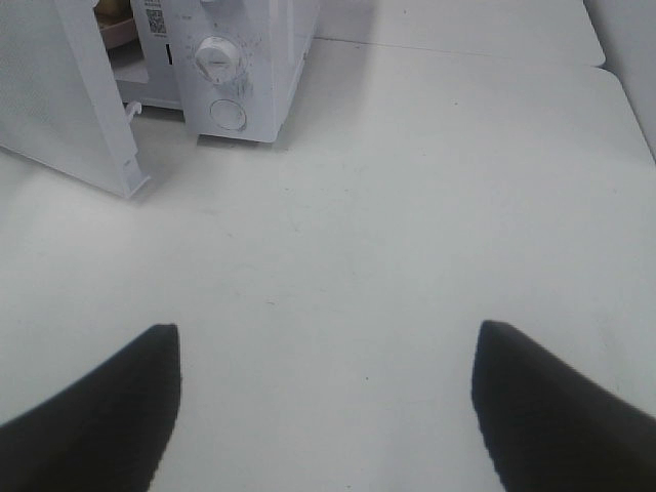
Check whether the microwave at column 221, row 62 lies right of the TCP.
no

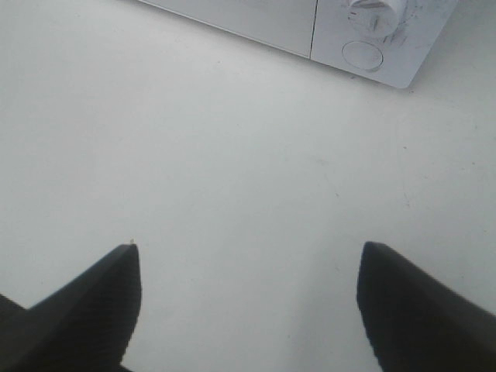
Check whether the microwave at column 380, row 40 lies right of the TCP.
yes

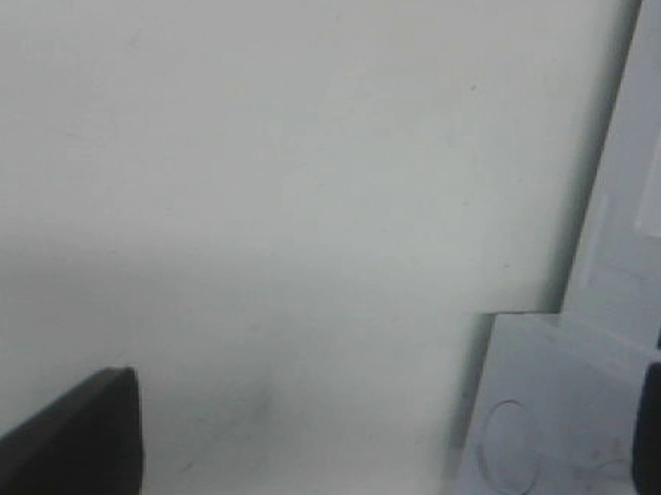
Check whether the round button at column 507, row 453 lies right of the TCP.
yes

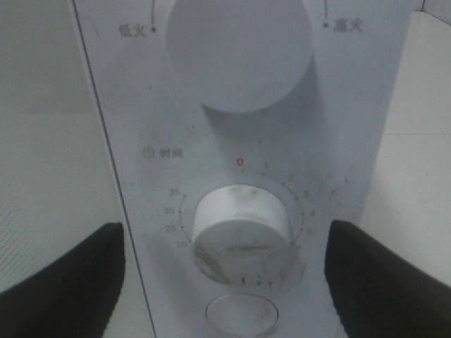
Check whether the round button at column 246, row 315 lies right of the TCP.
yes

